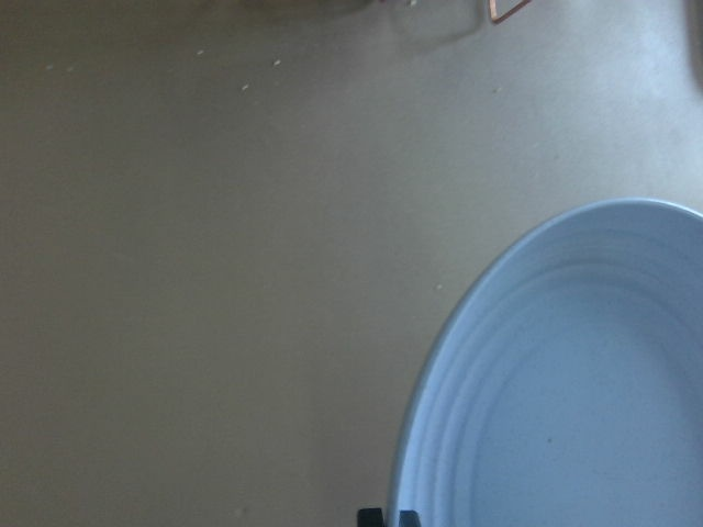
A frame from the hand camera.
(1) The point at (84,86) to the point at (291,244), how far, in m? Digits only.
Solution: 0.122
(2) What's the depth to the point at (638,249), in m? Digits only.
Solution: 0.209
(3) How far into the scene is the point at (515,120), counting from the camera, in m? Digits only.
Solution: 0.354
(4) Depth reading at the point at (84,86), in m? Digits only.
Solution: 0.233
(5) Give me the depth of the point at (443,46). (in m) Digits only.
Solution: 0.329
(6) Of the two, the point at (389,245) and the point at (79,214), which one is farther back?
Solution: point at (389,245)
